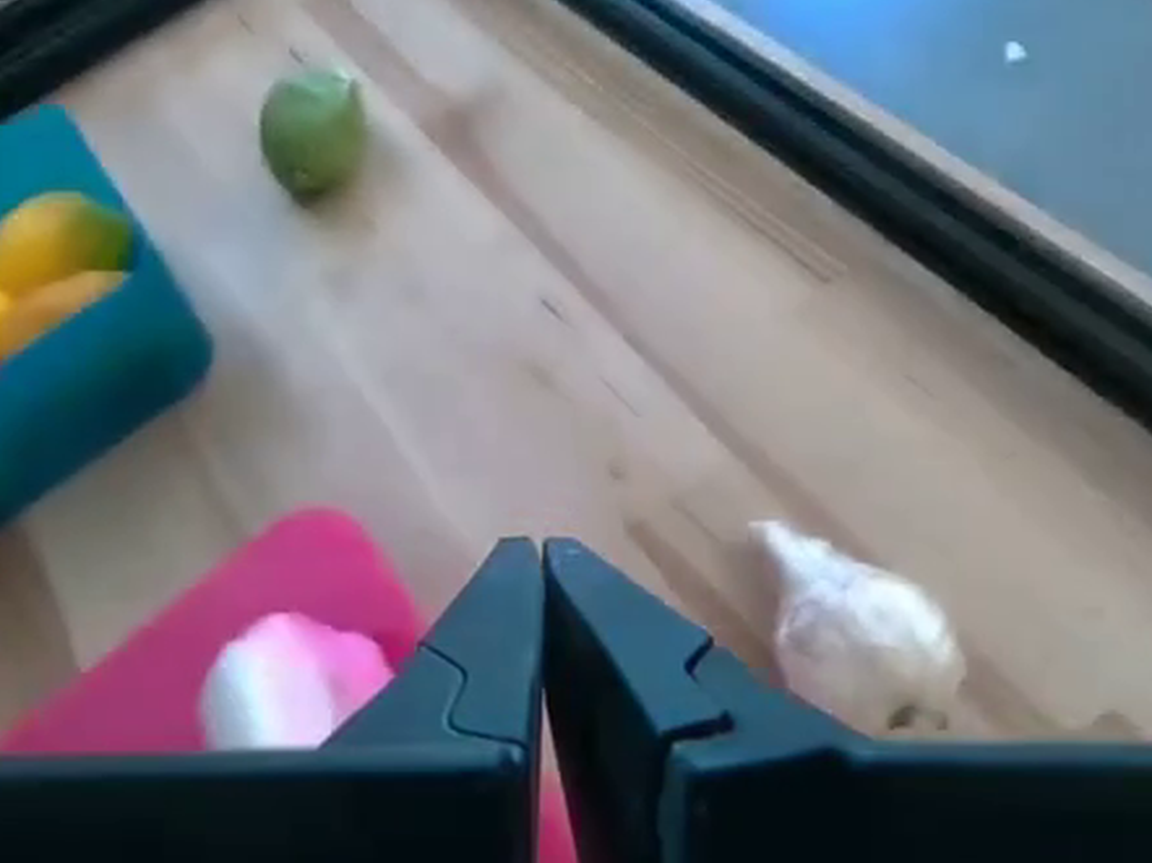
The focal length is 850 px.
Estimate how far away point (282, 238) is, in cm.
37.2
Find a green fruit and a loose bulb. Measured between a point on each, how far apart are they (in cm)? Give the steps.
Green fruit: pixel (311, 131), depth ≈ 35.3 cm
Loose bulb: pixel (861, 627), depth ≈ 20.6 cm
Gap in the image plane ≈ 23.7 cm
Depth gap = 35.3 − 20.6 = 14.7 cm
Total distance = √(gap in the image plane² + depth gap²) = √(23.7² + 14.7²) = 27.9 cm
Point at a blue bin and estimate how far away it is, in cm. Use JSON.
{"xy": [69, 387], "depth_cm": 30.0}
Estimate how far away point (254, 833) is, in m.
0.035
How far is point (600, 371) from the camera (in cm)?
30.1
